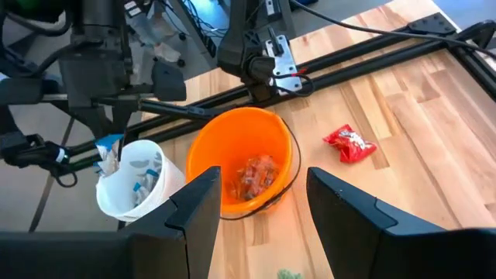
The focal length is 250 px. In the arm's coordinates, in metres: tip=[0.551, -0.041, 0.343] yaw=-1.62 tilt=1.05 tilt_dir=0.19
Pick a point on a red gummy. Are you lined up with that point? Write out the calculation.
Red gummy: at (355, 148)
Where the gripper would land if it went straight down: below the image
Error right in the image ≈ 0.065 m
Error up in the image ≈ 0.189 m
Image right, in the arm's axes = (cos(yaw), sin(yaw)) = (cos(-1.62), sin(-1.62)) = (-0.049, -0.999)
Image up, in the arm's axes = (-sin(yaw), cos(yaw)) = (0.999, -0.049)
Move = error right × image right + error up × image up = 0.065 × (-0.049, -0.999) + 0.189 × (0.999, -0.049) = (0.186, -0.074) m
New position = tip + move = (0.551, -0.041) + (0.186, -0.074) = (0.737, -0.115) m
Distance to move = √(0.186² + (-0.074)²) = 0.200 m
Lined up (within 0.02 m)? 0.200 ≥ 0.02, so no
